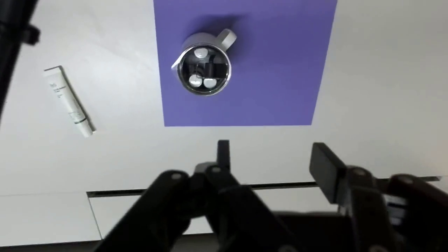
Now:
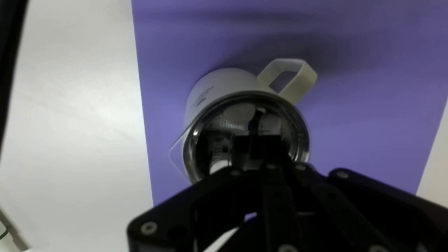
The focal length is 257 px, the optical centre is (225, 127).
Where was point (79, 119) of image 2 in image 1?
[125, 57]
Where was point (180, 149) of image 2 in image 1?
[175, 67]
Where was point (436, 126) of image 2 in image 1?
[321, 69]
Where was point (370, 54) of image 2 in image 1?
[279, 26]
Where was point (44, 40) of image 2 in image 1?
[109, 14]
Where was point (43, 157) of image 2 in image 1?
[105, 77]
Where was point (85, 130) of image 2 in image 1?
[127, 63]
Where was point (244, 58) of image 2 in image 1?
[210, 27]
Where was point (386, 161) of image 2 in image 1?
[294, 89]
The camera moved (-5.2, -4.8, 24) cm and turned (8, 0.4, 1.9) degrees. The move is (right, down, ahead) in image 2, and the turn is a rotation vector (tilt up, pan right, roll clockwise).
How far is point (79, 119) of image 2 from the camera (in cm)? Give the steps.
Same point in image 1: (125, 57)
Lens distortion: small
Without the rotation = (125, 57) rotated by (-8, -0.4, -1.9) degrees = (124, 97)
Disparity in x = 124 − 79 = 45 px
Pixels from centre = 124 − 225 = -101 px
Depth = (focal length × move right − pixels from centre × move ahead) / disparity = (257 × (-5.2) − (-101) × 24) / 45 = (-1336.4 − (-2424)) / 45 = 1087.6 / 45 = 24.2 cm
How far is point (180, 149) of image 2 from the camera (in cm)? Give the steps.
Same point in image 1: (175, 67)
Lens distortion: small
Without the rotation = (175, 67) rotated by (-8, -0.4, -1.9) degrees = (173, 105)
Disparity in y = 105 − 149 = -44 px
Pixels from centre = 105 − 127 = -22 px
Depth = (focal length × move down − pixels from centre × move ahead) / disparity = (257 × (-4.8) − (-22) × 24) / (-44) = (-1233.6 − (-528)) / (-44) = -705.6 / (-44) = 16.0 cm
